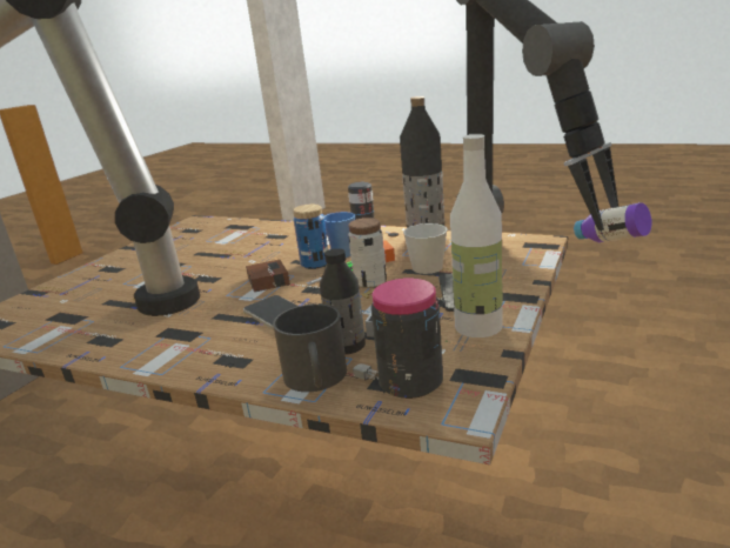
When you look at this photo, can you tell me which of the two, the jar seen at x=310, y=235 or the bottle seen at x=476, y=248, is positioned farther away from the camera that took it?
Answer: jar
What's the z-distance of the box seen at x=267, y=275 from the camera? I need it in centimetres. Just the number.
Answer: 113.2
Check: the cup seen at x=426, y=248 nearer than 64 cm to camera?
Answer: no
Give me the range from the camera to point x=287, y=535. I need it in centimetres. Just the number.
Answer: 137.1
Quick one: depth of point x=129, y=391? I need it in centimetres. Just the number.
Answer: 89.8
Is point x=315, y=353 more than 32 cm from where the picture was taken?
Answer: yes
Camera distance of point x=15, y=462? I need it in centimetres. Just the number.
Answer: 175.6
